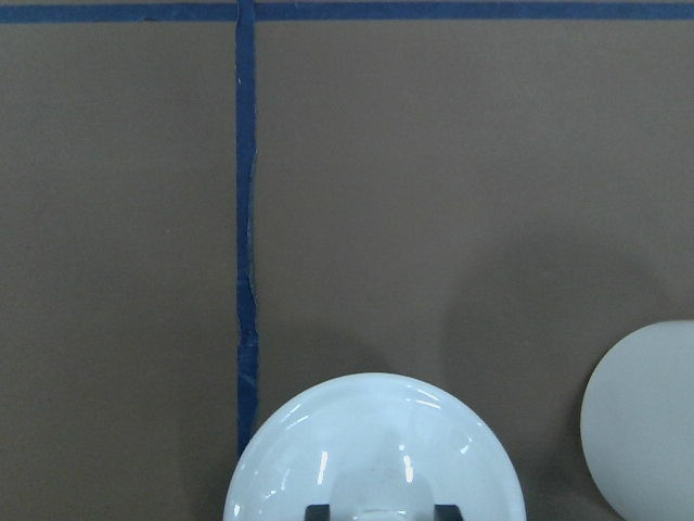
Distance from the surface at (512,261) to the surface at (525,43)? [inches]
4.4 in
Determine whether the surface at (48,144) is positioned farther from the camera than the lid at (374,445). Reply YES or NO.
YES
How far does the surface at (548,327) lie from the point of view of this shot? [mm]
238 mm
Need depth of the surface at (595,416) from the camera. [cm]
22.5 cm
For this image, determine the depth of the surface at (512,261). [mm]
241 mm
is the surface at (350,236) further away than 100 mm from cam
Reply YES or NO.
YES
